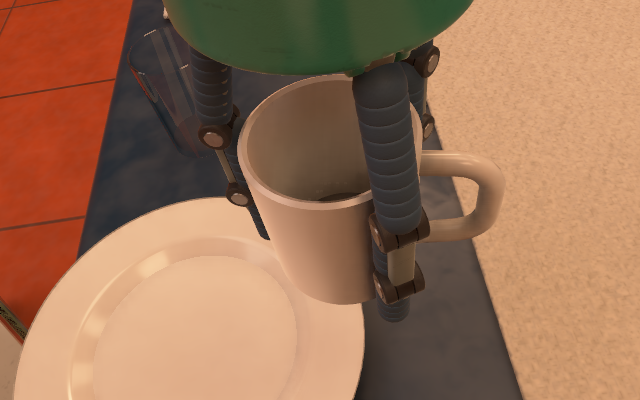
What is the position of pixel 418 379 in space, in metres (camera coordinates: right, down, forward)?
(0.069, 0.126, 0.377)

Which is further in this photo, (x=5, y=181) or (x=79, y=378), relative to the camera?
(x=5, y=181)

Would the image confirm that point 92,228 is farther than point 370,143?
Yes

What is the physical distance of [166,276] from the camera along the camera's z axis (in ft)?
1.474

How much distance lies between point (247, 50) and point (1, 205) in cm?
170.0

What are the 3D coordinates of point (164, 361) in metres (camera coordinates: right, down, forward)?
(-0.117, 0.121, 0.403)

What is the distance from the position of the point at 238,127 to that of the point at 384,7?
11.7cm

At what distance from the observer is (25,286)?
138.6 cm

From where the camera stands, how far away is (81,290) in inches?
17.17

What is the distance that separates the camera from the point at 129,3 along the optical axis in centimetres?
216.9

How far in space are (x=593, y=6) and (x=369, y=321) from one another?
17.58 inches

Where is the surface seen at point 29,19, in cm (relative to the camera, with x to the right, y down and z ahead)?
(-118.3, -73.5, 219.0)

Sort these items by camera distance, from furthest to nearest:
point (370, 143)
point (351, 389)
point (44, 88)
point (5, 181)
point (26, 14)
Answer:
point (26, 14) → point (44, 88) → point (5, 181) → point (351, 389) → point (370, 143)

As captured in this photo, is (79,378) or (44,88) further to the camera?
(44,88)

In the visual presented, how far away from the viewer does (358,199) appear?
0.197 m

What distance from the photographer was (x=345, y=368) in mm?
369

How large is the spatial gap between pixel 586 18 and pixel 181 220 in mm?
477

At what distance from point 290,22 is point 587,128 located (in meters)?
0.441

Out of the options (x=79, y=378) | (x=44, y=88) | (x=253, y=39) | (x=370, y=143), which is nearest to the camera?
(x=253, y=39)

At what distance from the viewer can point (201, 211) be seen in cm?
47.0

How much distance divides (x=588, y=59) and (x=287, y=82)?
0.311 m

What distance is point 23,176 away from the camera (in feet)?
5.364

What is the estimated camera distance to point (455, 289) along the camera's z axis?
415mm
